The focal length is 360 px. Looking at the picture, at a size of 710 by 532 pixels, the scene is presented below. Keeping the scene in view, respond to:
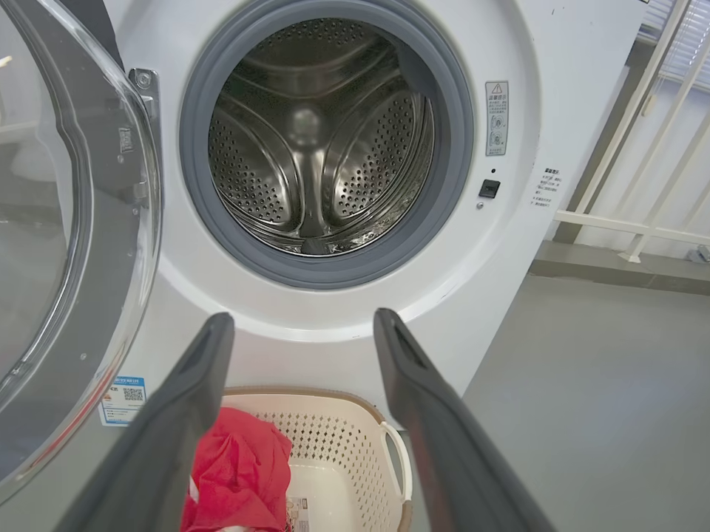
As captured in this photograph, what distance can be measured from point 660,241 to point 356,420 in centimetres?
167.2

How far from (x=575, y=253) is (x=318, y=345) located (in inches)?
53.70

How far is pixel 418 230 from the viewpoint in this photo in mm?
465

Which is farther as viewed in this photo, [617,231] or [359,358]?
[617,231]

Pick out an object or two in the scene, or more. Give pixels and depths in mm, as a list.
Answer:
- white railing (677, 148): 1386 mm

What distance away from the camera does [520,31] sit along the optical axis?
0.36 meters

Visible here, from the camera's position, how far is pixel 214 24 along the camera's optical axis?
30.5 centimetres

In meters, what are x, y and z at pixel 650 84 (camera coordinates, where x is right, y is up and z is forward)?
(0.950, 0.587, 1.243)

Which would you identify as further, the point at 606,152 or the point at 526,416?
the point at 606,152

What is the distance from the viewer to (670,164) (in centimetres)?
141.9

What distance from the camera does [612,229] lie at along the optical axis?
4.998 ft

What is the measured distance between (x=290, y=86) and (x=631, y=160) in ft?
4.45

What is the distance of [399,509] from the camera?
419 mm

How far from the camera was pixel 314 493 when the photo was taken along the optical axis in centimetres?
52.0

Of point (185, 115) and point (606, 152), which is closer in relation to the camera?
point (185, 115)

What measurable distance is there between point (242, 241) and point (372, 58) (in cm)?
38.3

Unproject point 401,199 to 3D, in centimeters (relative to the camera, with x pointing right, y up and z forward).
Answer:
(5.8, 8.6, 49.1)

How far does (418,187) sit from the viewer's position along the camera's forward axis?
469mm
